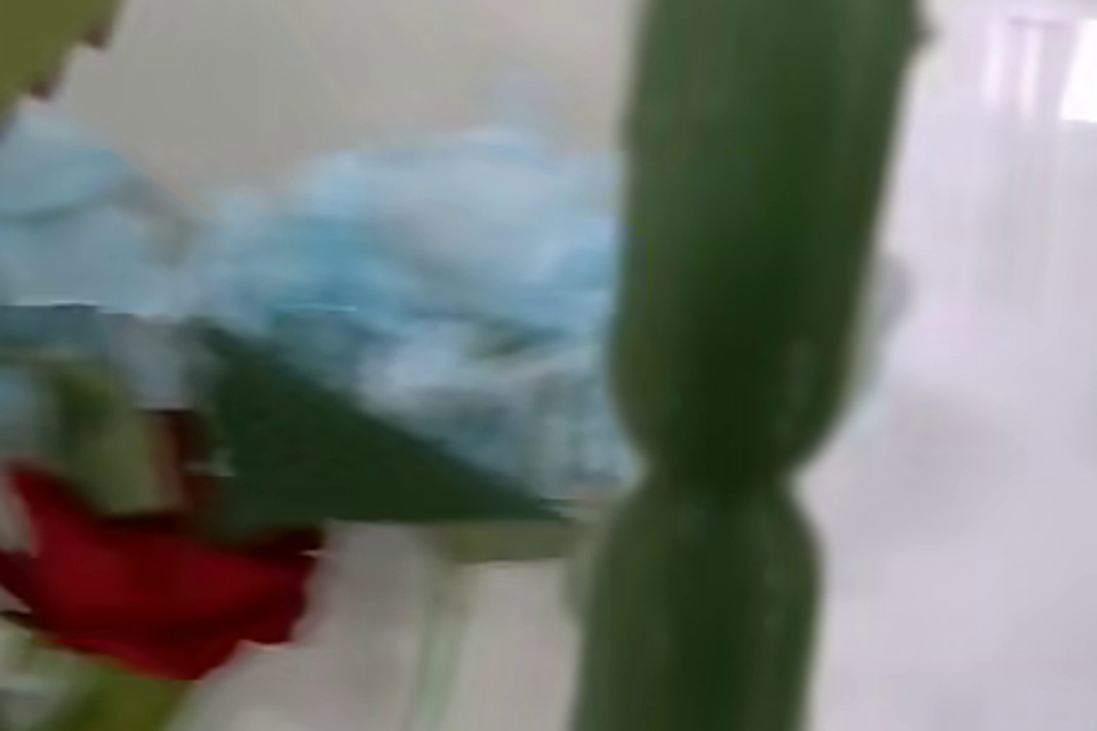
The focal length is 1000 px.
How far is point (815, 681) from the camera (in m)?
0.282
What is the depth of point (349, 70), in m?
0.286
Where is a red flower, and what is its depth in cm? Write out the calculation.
Location: (166, 597)
Endpoints: (107, 656), (138, 517)
Size in pixels = √((138 − 107)² + (656 − 517)²) = 142 px
Actual size ≈ 3.7 cm
Depth = focal length × actual size / size in pixels = 1000 × 3.7 / 142 = 26.1 cm
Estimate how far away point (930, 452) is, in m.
0.271
